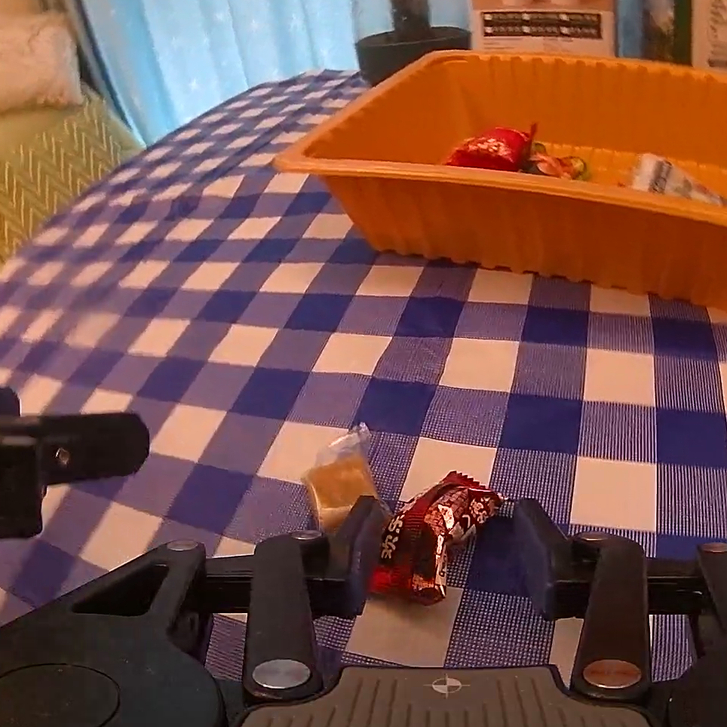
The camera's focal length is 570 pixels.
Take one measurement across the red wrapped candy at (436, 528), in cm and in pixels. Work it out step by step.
Actual size ~ 4.0 cm
Edge pixels: (394, 597), (468, 476)
Size in the image = sqrt((468 - 394)**2 + (597 - 476)**2) = 142 px
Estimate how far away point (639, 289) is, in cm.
24.8
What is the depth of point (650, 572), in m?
0.085
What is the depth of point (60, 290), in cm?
31.6
